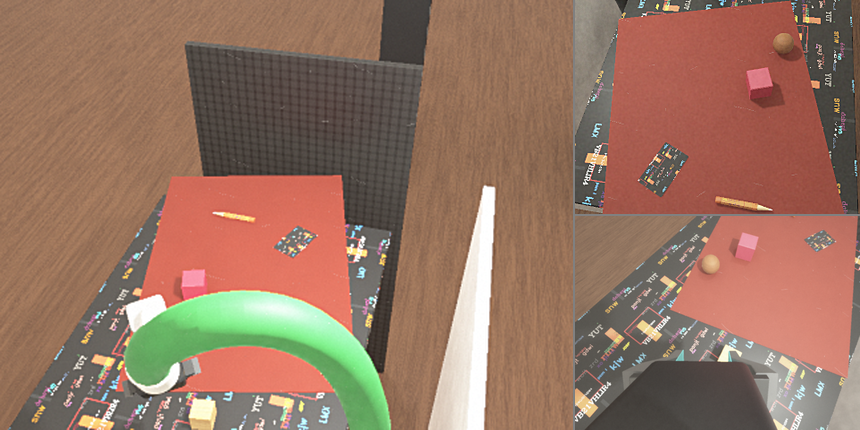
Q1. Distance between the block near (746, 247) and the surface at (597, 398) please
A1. The block near (746, 247) and the surface at (597, 398) are 435 millimeters apart.

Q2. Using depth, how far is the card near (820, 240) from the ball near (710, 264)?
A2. Between the card near (820, 240) and the ball near (710, 264), the distance is 352 millimeters.

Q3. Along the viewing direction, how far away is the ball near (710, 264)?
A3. The ball near (710, 264) is at a depth of 320 millimeters.

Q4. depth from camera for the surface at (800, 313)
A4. The surface at (800, 313) appears at a camera distance of 339 millimeters.

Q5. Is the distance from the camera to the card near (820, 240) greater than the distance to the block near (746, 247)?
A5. yes

